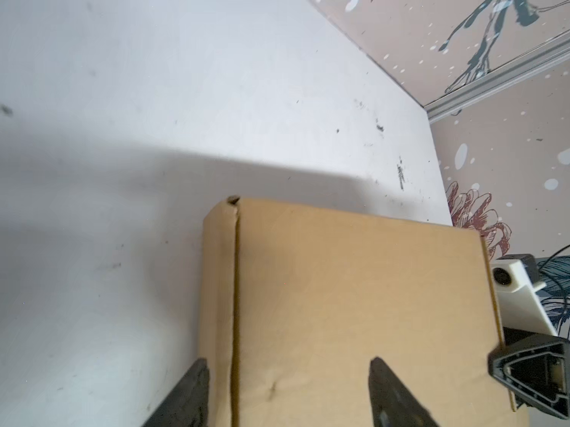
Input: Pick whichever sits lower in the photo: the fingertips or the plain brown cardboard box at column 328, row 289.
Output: the fingertips
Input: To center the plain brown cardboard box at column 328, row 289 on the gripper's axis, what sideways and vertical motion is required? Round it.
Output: right by 3cm / down by 2cm
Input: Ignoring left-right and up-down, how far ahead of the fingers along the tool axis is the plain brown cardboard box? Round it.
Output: 7cm
